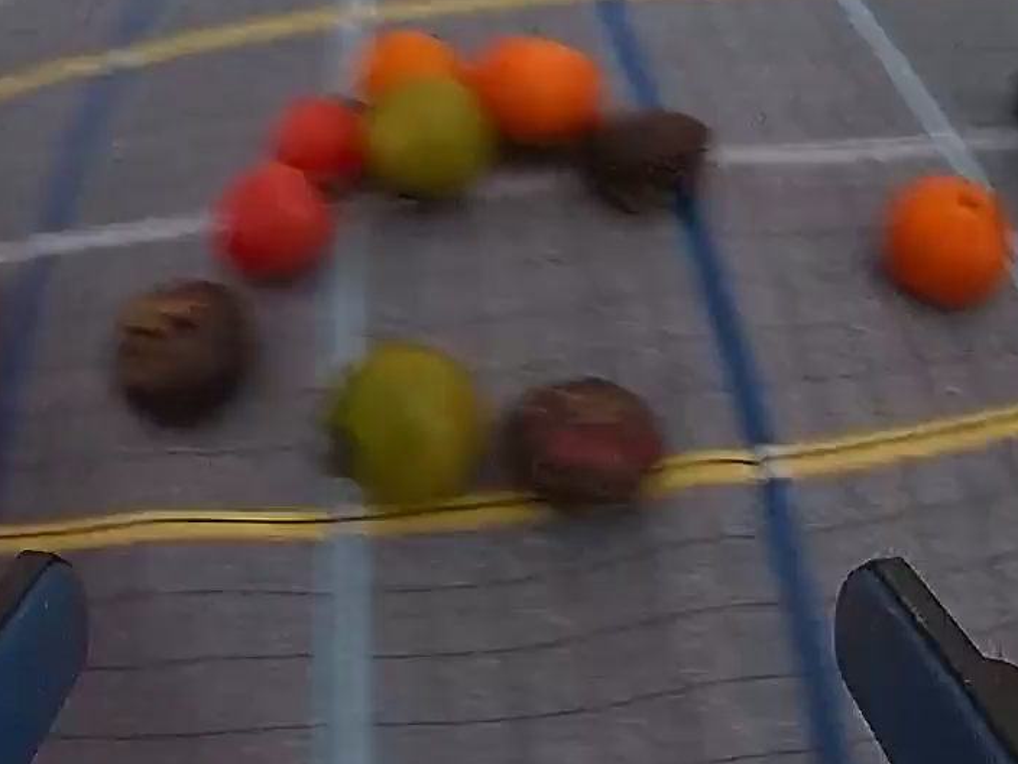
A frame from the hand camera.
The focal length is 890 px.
**Question:** Right or left? Which way must the lone orange at (x=947, y=240) be moved for it to appear horizontally centred in the photo? Return JSON.
**Answer:** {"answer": "left"}

**Question:** Based on the photo, is the green fruit at (x=430, y=139) too wide to grip with fingers that open to 10 centimeters? Return JSON.
**Answer:** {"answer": false}

**Question:** Would a person carrying the lone orange at (x=947, y=240) over to the green fruit at (x=430, y=139) have to move it toward the right or the left side of the photo? Return JSON.
**Answer:** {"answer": "left"}

